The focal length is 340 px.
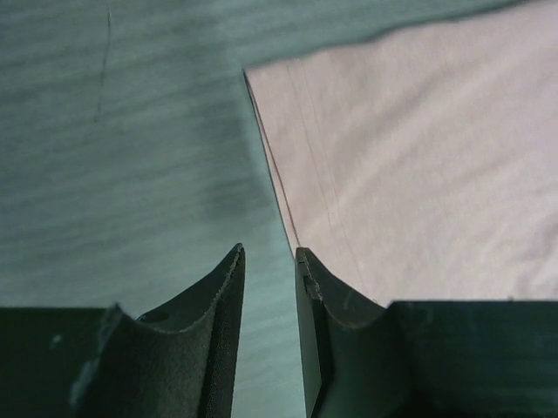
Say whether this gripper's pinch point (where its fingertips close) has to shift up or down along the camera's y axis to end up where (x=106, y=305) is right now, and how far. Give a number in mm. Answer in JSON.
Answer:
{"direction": "down", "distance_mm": 32}

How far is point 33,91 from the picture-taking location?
0.15m

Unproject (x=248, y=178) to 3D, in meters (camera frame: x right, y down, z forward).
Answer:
(-0.016, -0.016, 0.174)

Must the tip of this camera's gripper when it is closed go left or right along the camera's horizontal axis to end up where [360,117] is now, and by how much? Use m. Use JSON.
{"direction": "right", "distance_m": 0.044}

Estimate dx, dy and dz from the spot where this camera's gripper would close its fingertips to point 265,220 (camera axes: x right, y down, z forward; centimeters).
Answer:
(-0.4, -1.3, 3.3)

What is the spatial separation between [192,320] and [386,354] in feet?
0.14

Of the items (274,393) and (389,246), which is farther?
(274,393)

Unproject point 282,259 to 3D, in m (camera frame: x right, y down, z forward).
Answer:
(0.002, 0.027, 0.191)

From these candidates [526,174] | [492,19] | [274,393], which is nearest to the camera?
[492,19]

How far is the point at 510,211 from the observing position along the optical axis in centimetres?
20.5

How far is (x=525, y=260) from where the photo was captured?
0.22 m

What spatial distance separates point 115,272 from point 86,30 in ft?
0.37

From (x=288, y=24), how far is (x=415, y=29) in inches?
2.43

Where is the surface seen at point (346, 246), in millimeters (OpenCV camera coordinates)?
(38, 20, 194)

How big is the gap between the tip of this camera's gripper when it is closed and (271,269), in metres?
0.04

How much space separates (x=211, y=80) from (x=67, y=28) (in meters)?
0.06

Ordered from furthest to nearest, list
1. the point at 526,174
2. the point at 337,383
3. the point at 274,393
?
the point at 274,393 > the point at 526,174 > the point at 337,383

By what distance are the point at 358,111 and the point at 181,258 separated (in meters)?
0.12

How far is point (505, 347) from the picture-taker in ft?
0.11

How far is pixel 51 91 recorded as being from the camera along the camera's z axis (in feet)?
0.48

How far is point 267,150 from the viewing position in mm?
171

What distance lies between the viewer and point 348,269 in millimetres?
200

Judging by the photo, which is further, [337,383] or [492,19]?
[492,19]

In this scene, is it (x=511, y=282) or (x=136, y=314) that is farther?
(x=511, y=282)

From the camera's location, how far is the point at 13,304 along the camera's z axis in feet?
0.57

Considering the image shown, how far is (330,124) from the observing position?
0.17 m

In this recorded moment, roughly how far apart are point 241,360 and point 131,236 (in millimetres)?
100
